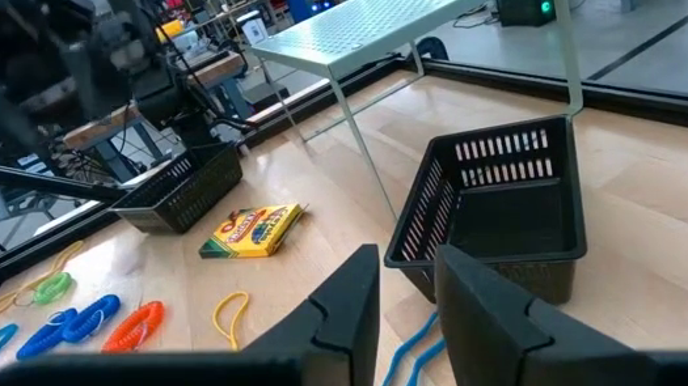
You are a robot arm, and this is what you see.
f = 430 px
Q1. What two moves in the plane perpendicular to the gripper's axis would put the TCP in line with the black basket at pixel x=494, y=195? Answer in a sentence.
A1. To center the black basket at pixel x=494, y=195 on the tool axis, the gripper moves 9 centimeters right and 7 centimeters down.

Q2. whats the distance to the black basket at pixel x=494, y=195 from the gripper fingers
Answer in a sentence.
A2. Measured at the fingertips, my distance to the black basket at pixel x=494, y=195 is 27 centimeters.

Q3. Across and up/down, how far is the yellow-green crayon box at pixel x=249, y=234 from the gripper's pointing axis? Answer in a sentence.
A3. The alignment correction needed for the yellow-green crayon box at pixel x=249, y=234 in gripper coordinates is 14 centimeters left and 14 centimeters down.

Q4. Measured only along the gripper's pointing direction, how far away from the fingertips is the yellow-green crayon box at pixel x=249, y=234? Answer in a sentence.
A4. The along-axis distance from the fingertips to the yellow-green crayon box at pixel x=249, y=234 works out to 30 centimeters.

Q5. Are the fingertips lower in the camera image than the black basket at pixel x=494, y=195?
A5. Yes.

